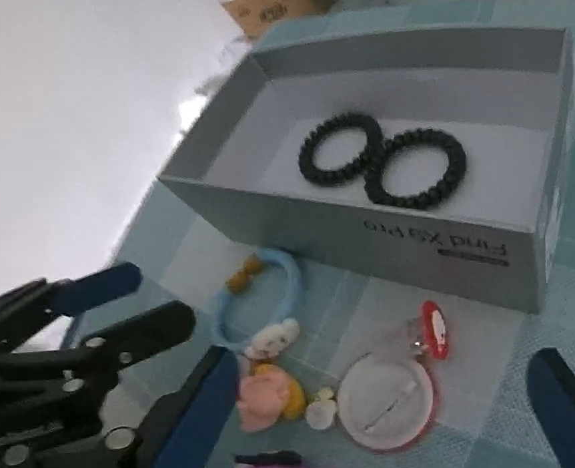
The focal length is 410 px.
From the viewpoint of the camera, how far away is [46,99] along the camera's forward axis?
841mm

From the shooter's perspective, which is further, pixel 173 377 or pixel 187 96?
pixel 187 96

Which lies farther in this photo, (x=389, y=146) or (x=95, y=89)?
(x=95, y=89)

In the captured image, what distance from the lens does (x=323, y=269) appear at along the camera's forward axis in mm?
202

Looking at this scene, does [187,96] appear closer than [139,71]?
No

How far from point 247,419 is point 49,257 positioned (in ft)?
3.231

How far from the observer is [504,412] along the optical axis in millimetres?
123

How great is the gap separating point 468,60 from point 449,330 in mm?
120

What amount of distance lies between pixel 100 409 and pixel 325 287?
118mm

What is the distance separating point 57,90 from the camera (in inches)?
33.58

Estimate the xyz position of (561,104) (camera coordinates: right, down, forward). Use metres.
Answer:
(0.087, -0.044, 0.107)

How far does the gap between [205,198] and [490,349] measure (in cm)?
14.6

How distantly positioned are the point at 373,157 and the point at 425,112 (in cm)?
3.8

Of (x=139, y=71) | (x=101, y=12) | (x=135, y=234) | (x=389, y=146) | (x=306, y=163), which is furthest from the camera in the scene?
(x=139, y=71)

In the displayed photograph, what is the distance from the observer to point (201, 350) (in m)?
0.220

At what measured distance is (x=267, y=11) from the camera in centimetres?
99.5

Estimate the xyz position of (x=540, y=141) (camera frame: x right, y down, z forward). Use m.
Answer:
(0.117, -0.045, 0.164)

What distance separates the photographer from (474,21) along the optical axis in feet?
0.795

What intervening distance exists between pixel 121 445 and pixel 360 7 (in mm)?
1160

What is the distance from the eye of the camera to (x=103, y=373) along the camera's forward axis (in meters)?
0.136

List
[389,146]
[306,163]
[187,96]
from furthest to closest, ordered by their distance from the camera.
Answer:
1. [187,96]
2. [306,163]
3. [389,146]

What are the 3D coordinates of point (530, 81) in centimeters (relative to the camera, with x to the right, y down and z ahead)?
(10.3, -6.9, 14.9)

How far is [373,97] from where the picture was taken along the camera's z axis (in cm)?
21.7
